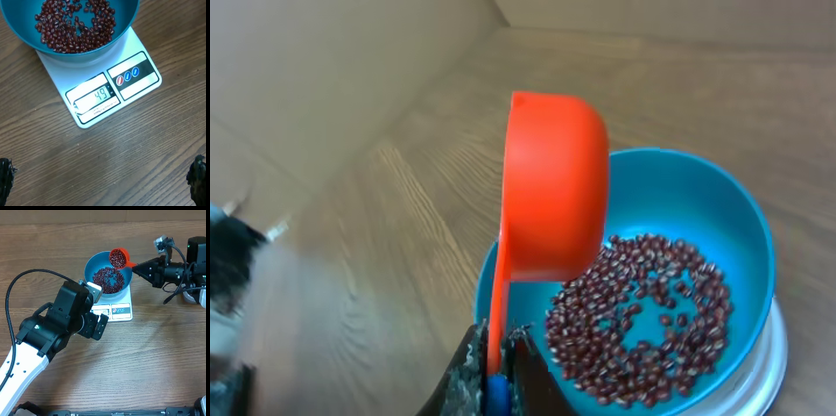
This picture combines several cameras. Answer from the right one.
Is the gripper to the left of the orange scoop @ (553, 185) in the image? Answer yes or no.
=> yes
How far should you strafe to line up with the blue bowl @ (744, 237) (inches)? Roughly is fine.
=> 5 inches to the right
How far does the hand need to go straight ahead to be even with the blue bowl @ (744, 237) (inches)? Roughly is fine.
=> about 4 inches
